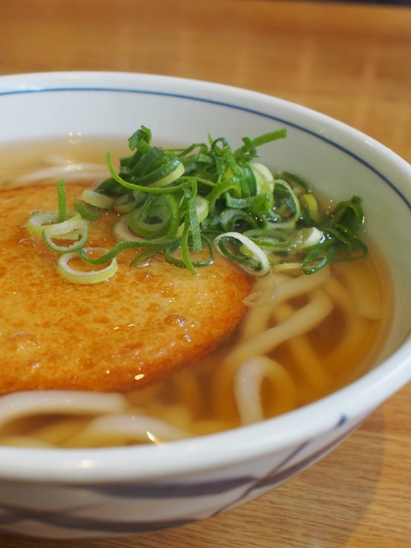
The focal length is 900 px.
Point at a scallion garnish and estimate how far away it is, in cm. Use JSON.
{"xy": [204, 211], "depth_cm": 23.6}
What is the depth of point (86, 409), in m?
0.20
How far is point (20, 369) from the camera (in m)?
0.20
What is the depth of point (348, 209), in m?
0.25
